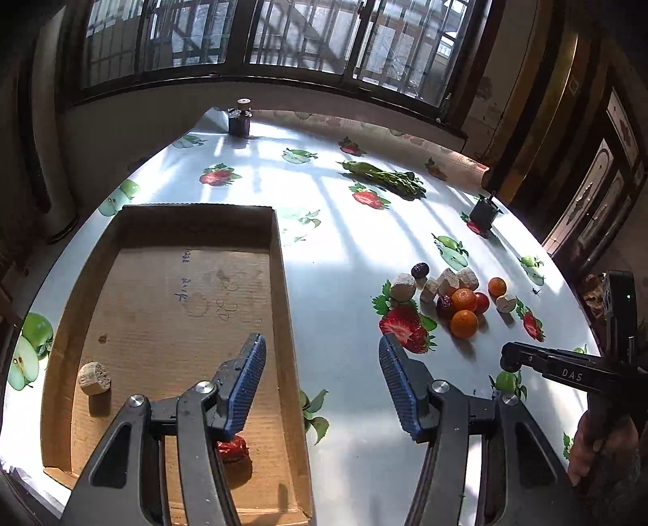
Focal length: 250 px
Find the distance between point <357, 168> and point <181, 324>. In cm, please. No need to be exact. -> 43 cm
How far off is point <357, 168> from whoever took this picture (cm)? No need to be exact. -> 47 cm
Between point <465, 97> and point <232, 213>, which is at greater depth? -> Point <465, 97>
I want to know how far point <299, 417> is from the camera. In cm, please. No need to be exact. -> 14 cm
